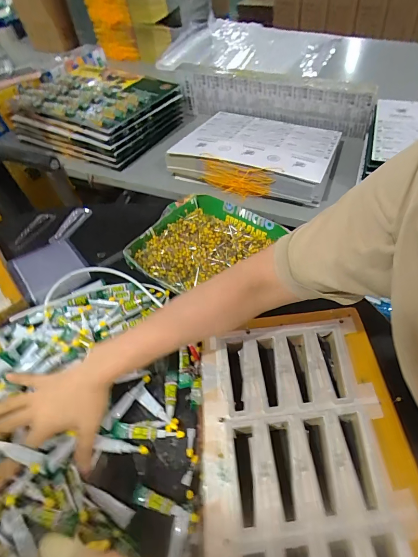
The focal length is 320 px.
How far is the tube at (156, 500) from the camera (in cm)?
34.8
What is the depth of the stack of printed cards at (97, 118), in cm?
84.5
